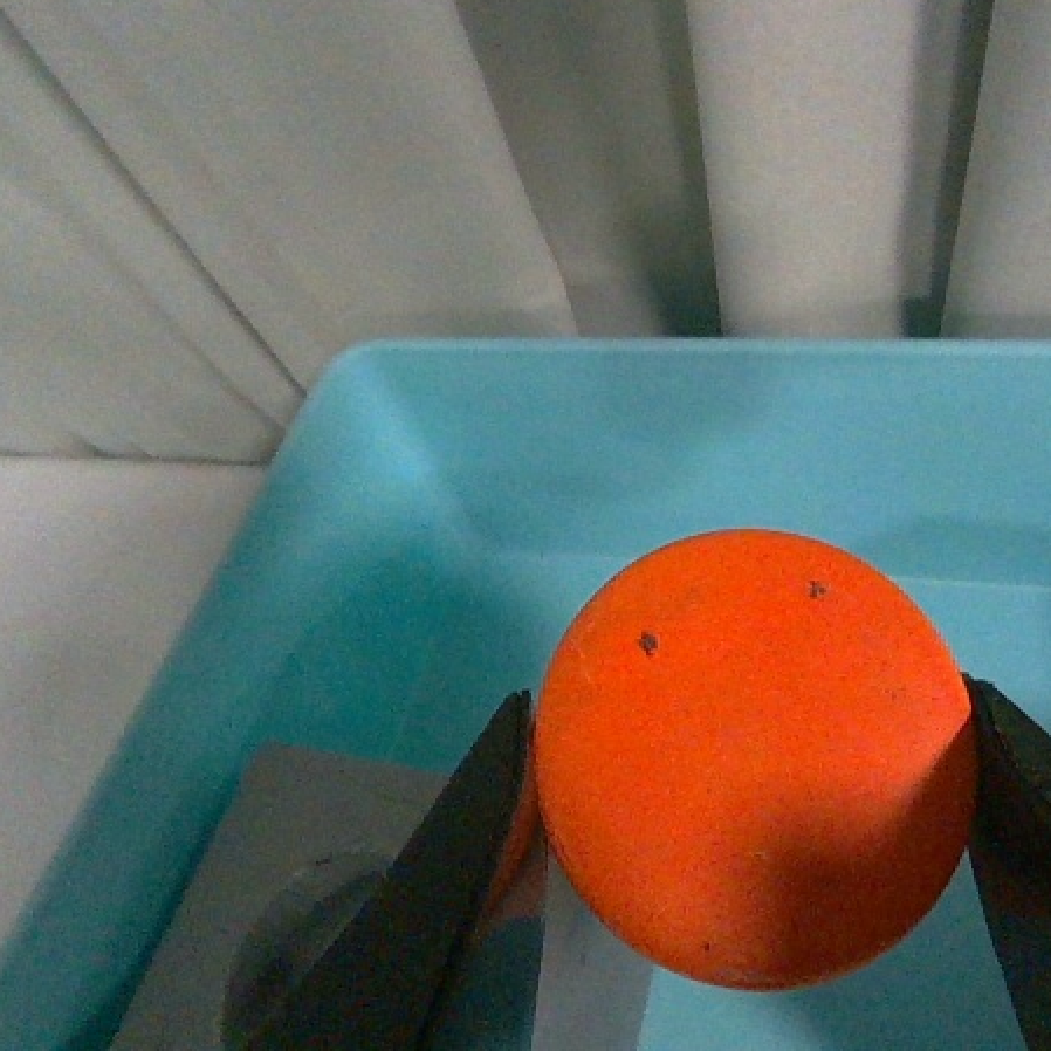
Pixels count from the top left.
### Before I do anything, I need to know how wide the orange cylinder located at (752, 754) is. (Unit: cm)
4.3 cm

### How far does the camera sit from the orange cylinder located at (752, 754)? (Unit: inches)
3.4 in

